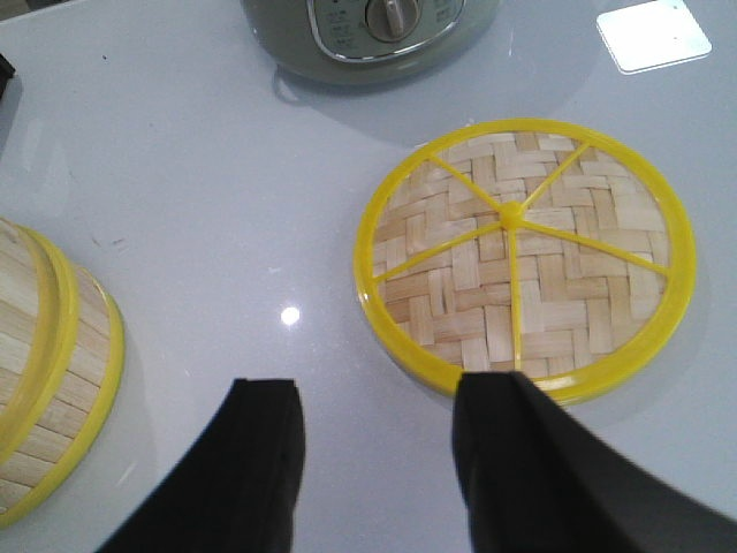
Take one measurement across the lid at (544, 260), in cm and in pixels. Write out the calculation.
Physical size ≈ 21.7 cm
Endpoints: (354, 245), (694, 273)
Apparent size = √((694 - 354)² + (273 - 245)²) = 341 px
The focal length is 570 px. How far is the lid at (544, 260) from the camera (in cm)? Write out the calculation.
Depth = focal length · physical size / apparent size = 570 · 21.7 / 341 = 36.3 cm
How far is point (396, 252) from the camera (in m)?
0.391
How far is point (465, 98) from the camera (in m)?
0.491
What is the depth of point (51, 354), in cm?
35.1
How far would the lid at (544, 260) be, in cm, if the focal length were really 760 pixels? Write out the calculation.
Depth = focal length · physical size / apparent size = 760 · 21.7 / 341 = 48.4 cm
